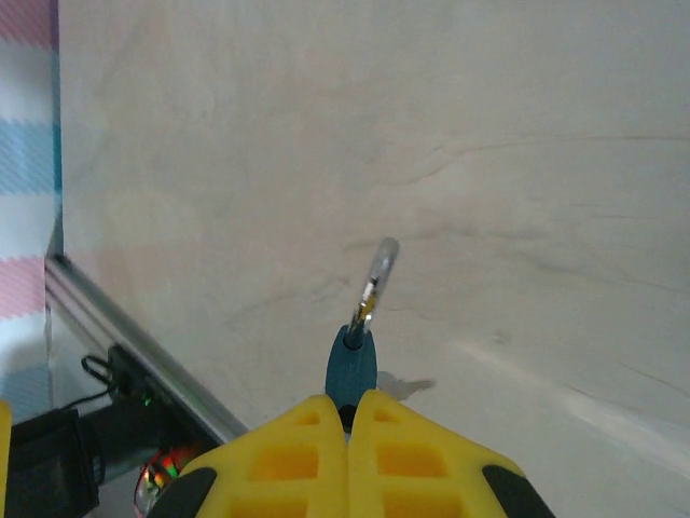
Q: Estimate how far the table at (x=485, y=162) lies from the padlock at (x=352, y=365) in the physical scene. Measure in cm. Number only.
A: 12
Q: In this photo, does the table at (x=485, y=162) lie less than 8 cm from the point the shot was taken from?
A: nope
Q: The surface at (x=316, y=257) from the surface at (x=171, y=257), distance (cm)? Number only.
A: 17
Q: For the log: distance between the surface at (x=253, y=54) and the surface at (x=667, y=359) (cm)? Number only.
A: 26
Q: what is distance of the padlock at (x=352, y=365) to the camera
Measure in cm. Number only.
A: 10
